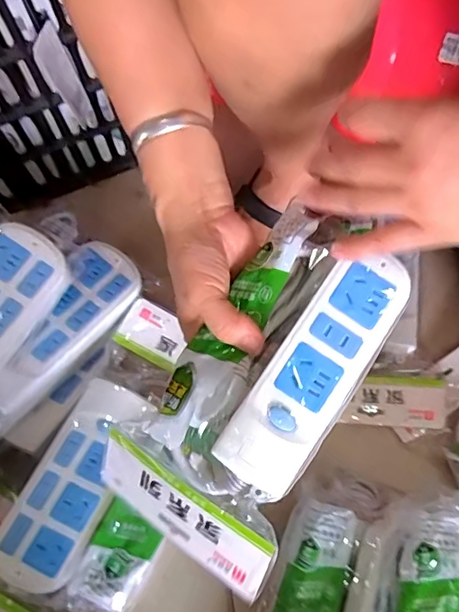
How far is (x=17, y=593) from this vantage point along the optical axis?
17.02 inches

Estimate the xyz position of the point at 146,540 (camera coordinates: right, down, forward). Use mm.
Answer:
(-73, 207, 425)

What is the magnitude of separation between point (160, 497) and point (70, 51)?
0.427m

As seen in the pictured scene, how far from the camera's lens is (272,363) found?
31.0 cm

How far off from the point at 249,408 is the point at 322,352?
2.32 inches

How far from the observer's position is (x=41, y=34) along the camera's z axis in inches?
19.25

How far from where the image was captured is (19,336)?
1.492 feet

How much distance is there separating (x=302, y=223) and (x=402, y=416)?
0.888 ft

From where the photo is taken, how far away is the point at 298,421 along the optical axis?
11.91 inches

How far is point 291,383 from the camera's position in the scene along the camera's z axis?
1.012ft

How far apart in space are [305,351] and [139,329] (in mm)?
255

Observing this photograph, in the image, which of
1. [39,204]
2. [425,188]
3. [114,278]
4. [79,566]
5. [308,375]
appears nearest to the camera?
[425,188]

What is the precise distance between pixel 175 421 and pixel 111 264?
25.7 centimetres

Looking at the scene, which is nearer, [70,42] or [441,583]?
[441,583]

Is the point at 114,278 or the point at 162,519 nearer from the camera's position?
the point at 162,519

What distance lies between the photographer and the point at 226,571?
314mm

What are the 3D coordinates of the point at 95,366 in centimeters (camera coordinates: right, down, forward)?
(-14.1, 6.6, 54.0)

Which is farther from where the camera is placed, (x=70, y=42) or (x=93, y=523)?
(x=70, y=42)

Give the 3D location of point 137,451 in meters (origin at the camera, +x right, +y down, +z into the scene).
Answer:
(-0.064, 0.103, 0.347)

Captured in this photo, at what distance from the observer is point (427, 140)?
25.1 centimetres

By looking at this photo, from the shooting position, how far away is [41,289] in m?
0.457

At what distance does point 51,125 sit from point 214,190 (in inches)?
12.31

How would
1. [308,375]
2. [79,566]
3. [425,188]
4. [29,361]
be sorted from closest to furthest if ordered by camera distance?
[425,188] < [308,375] < [79,566] < [29,361]
